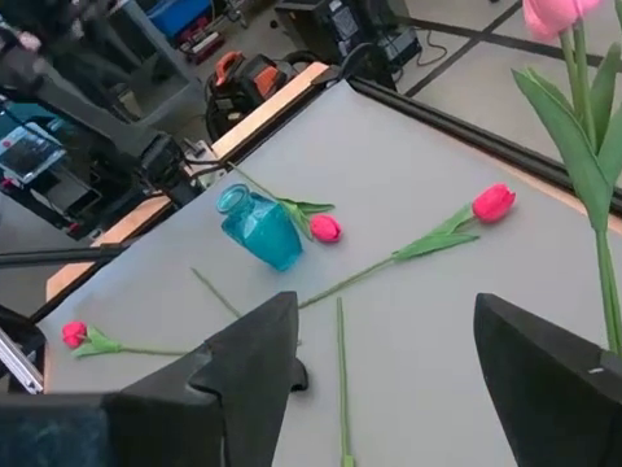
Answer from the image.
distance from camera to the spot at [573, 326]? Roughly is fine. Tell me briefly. Roughly 35 centimeters from the viewpoint.
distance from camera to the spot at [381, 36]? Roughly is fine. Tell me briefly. Roughly 229 centimeters from the viewpoint.
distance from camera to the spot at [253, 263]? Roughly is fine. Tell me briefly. Roughly 63 centimeters from the viewpoint.
